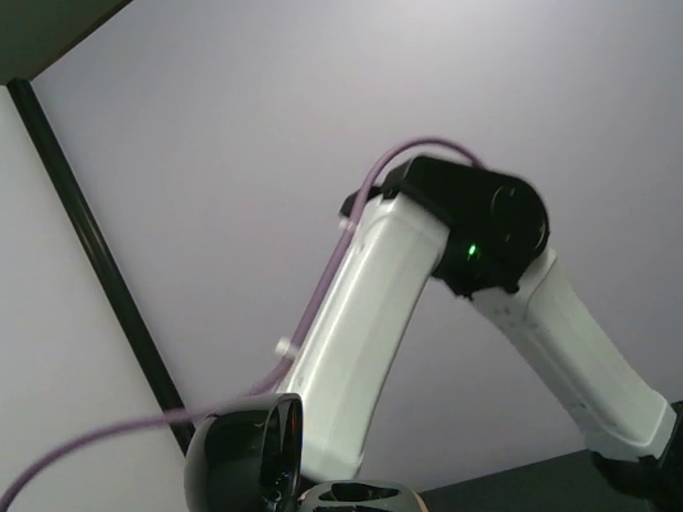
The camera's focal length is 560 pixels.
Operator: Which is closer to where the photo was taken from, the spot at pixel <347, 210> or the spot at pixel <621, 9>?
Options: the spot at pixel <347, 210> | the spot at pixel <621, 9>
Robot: the spot at pixel <347, 210>
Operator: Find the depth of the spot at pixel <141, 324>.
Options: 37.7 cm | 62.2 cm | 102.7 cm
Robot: 102.7 cm
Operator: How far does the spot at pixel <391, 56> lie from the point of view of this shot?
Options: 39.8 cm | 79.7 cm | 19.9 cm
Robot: 79.7 cm
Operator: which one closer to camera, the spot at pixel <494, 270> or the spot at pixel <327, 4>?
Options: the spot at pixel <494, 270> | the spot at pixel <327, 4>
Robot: the spot at pixel <494, 270>
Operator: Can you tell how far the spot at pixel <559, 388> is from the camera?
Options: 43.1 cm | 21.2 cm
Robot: 43.1 cm
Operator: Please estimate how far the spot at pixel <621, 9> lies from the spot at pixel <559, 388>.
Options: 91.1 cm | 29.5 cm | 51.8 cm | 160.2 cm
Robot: 51.8 cm
